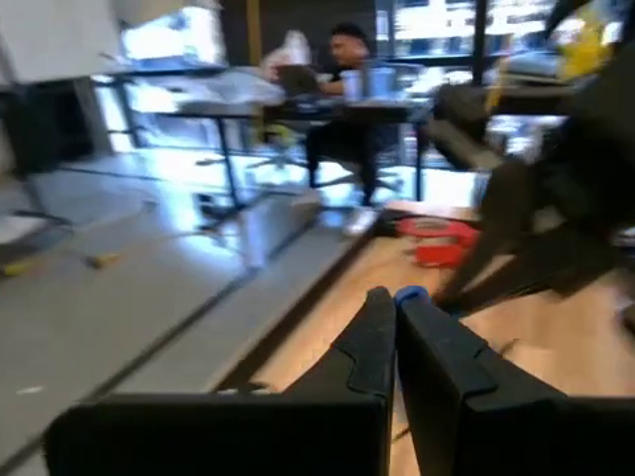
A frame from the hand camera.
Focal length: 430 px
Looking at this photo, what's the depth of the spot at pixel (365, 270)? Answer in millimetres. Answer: 705 millimetres
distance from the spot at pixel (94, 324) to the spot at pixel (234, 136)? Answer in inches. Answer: 71.5 inches
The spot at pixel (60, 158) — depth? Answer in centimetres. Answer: 449.0 centimetres
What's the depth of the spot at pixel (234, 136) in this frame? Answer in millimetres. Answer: 3427 millimetres
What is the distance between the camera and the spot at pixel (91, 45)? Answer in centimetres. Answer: 416.8 centimetres
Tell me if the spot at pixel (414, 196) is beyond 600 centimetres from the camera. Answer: no
